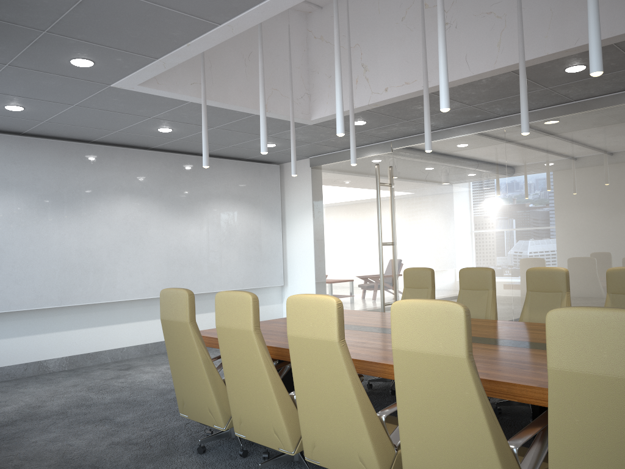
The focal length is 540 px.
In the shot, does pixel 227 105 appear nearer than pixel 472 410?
No

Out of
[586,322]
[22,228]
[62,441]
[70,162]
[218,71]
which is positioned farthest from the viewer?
[70,162]

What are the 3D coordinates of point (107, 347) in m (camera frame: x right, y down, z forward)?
(-3.28, 1.80, 8.65)

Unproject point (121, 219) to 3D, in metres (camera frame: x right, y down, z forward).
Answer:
(-3.07, -0.24, 8.70)

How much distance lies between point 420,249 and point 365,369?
536 centimetres

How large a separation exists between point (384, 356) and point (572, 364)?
1805mm

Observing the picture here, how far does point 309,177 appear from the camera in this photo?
10737mm

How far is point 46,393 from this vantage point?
6.78 m

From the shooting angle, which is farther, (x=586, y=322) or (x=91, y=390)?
(x=91, y=390)

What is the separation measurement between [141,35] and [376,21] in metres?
3.33

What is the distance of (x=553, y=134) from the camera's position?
735 centimetres

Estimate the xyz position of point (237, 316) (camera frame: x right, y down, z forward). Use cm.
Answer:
(-52, 57, 376)

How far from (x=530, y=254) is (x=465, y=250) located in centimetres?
100

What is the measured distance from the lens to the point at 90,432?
5.22 meters

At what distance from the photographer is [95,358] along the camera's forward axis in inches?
335

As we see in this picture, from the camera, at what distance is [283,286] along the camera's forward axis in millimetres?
11306

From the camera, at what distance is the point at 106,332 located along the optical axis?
8.65 meters

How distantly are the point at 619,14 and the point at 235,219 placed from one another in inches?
280

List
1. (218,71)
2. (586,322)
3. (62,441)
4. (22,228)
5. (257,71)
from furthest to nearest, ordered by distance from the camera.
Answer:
(22,228) → (257,71) → (218,71) → (62,441) → (586,322)

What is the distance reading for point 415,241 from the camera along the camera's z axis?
8939mm

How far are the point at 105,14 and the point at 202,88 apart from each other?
1.92 meters

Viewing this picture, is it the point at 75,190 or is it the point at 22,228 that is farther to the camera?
the point at 75,190

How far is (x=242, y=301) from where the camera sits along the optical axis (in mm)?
3721
